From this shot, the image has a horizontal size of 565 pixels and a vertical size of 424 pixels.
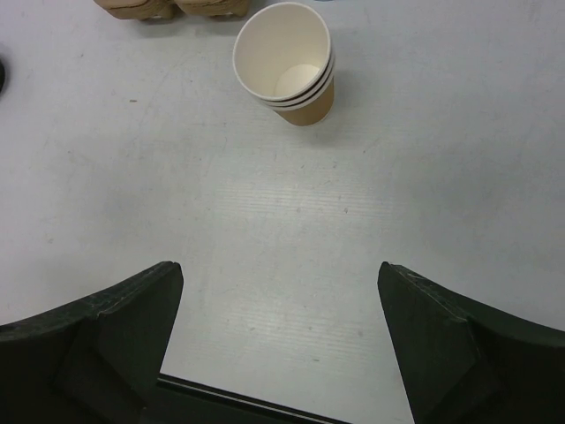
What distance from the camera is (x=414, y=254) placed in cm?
35.8

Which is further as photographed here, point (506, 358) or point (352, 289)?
point (352, 289)

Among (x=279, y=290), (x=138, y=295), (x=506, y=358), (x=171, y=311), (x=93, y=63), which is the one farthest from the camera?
(x=93, y=63)

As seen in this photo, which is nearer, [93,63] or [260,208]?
[260,208]

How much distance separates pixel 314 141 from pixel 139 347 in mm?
326

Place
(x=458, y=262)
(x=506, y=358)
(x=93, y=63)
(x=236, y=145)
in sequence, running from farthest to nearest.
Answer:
(x=93, y=63) > (x=236, y=145) > (x=458, y=262) > (x=506, y=358)

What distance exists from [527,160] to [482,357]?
340mm

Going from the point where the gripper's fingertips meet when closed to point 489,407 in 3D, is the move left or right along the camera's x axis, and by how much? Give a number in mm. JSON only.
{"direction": "right", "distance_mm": 47}

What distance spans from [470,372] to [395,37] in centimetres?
39.3

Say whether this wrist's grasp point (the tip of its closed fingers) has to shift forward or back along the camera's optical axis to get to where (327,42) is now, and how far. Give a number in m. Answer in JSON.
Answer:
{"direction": "forward", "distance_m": 0.150}

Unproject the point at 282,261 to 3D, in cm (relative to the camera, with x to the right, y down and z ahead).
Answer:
(0.2, 5.7, 39.6)

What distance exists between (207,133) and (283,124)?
0.099 metres

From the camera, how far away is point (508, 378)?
6.6 centimetres

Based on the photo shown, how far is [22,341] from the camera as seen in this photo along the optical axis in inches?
2.44

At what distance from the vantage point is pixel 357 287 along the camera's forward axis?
37.0 cm

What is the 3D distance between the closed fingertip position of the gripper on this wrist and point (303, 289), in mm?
248

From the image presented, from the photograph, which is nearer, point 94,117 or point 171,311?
point 171,311

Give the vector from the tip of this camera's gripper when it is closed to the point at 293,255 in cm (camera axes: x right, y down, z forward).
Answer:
(1.8, 3.2, 24.4)

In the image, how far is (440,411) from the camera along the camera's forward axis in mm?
94

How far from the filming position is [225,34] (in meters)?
0.446

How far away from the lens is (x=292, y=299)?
38.9 centimetres

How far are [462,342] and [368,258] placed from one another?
29.3 cm

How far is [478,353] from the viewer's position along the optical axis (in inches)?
2.99

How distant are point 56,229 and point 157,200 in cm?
17.1

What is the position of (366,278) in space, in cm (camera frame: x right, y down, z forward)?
(9.1, 7.2, 36.9)

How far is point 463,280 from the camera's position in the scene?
0.343 m

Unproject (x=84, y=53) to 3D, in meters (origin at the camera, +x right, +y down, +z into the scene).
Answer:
(-0.290, -0.232, 0.508)
